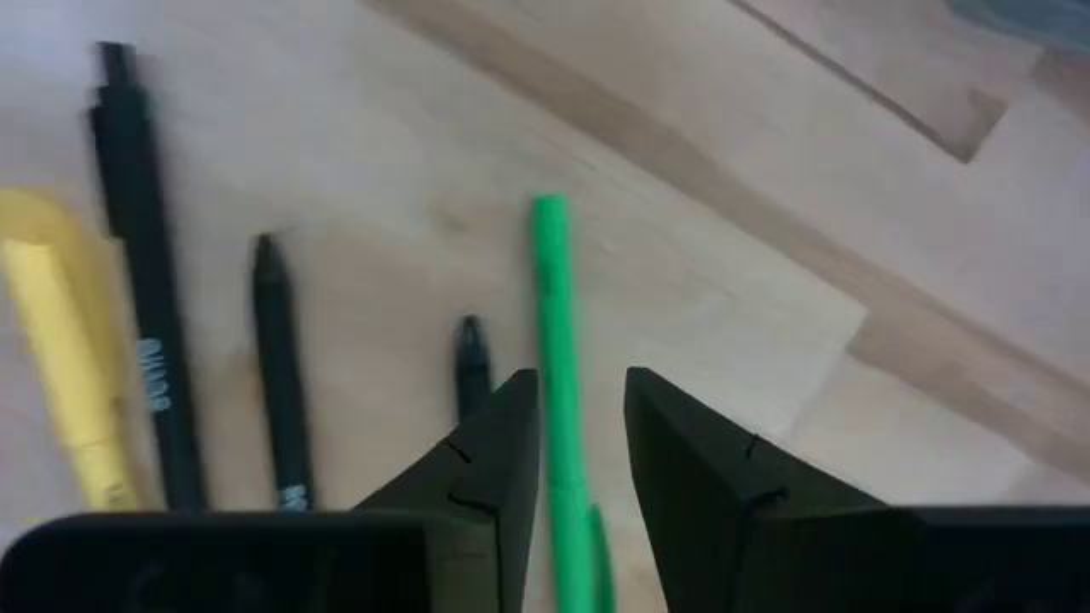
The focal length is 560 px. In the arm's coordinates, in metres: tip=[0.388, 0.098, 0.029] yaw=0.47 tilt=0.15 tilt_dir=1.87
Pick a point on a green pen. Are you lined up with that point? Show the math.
Green pen: at (554, 324)
Where the gripper would land: (576, 347)
Error right in the picture ~ -0.006 m
Error up in the picture ~ 0.006 m
Picture right, in the arm's axes = (cos(yaw), sin(yaw)) = (cos(0.47), sin(0.47)) = (0.892, 0.453)
Picture up, in the arm's axes = (-sin(yaw), cos(yaw)) = (-0.453, 0.892)
Move = error right * picture right + error up * picture up = -0.006 * (0.892, 0.453) + 0.006 * (-0.453, 0.892) = (-0.008, 0.003) m
New position = tip + move = (0.388, 0.098) + (-0.008, 0.003) = (0.380, 0.101) m
Length of the move = sqrt((-0.008)**2 + 0.003**2) = 0.009 m
Lined up (within 0.02 m)? 0.009 < 0.02, so yes
